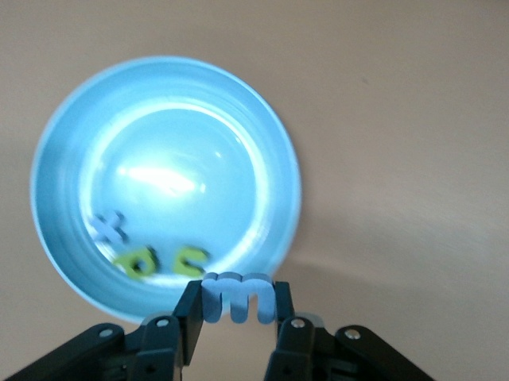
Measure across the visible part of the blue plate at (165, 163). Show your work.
Real size ≈ 19.6 cm
Edges: (35, 226), (287, 136)
Apparent size = √((287 - 35)² + (226 - 136)²) = 268 px
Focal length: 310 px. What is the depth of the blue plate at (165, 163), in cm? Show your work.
Distance = focal length × real size / apparent size = 310 × 19.6 / 268 = 22.7 cm
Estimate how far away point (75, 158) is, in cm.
24.1
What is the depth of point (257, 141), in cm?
24.3
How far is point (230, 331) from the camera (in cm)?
25.2
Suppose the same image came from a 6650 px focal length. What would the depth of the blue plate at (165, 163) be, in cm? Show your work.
Distance = focal length × real size / apparent size = 6650 × 19.6 / 268 = 486.3 cm
